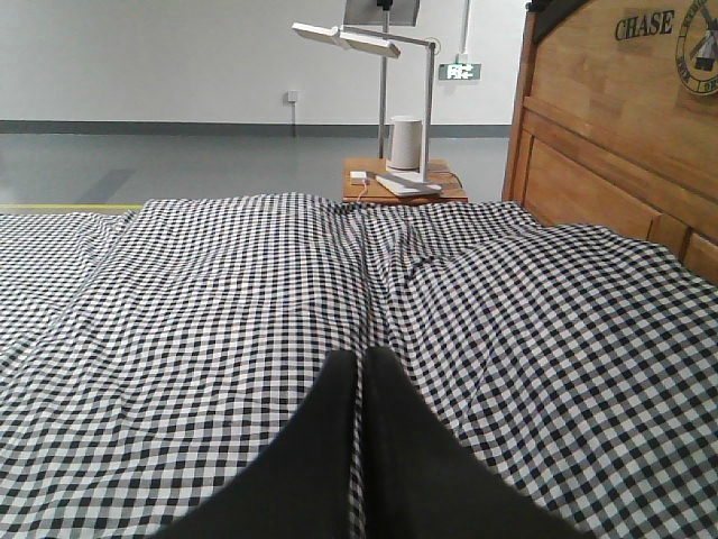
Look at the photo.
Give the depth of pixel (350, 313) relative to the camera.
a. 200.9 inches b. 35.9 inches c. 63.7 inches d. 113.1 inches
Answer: b. 35.9 inches
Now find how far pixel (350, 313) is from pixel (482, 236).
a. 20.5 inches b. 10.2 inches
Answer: a. 20.5 inches
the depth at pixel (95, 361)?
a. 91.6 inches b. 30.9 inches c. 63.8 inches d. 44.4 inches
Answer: b. 30.9 inches
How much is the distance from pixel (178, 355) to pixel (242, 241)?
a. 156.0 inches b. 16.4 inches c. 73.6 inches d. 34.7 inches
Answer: b. 16.4 inches
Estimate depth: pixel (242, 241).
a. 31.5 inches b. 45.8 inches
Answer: b. 45.8 inches
